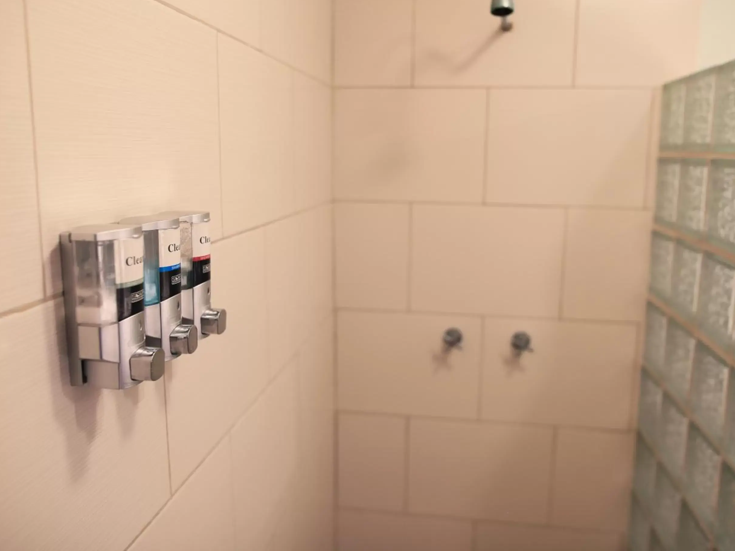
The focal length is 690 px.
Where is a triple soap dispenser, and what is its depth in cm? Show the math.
Position in the image: (136, 297)
Endpoints: (89, 383), (182, 212)
Apparent span = sqrt((182 - 89)^2 + (383 - 212)^2) = 195 px
Real span ≈ 20.4 cm
Depth = focal length * real span / apparent span = 690 * 20.4 / 195 = 72.2 cm
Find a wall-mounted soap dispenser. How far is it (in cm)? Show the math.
Position in the image: (106, 307)
Endpoints: (97, 224), (117, 387)
Apparent span = sqrt((117 - 97)^2 + (387 - 224)^2) = 164 px
Real span ≈ 16.8 cm
Depth = focal length * real span / apparent span = 690 * 16.8 / 164 = 70.7 cm
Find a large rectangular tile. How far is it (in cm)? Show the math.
Position in the image: (221, 359)
Endpoints: (179, 486), (261, 231)
Apparent span = sqrt((261 - 179)^2 + (486 - 231)^2) = 268 px
Real span ≈ 42.4 cm
Depth = focal length * real span / apparent span = 690 * 42.4 / 268 = 109.2 cm
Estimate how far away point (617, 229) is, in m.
1.75
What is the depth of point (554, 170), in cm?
174.9
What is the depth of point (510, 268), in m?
1.81
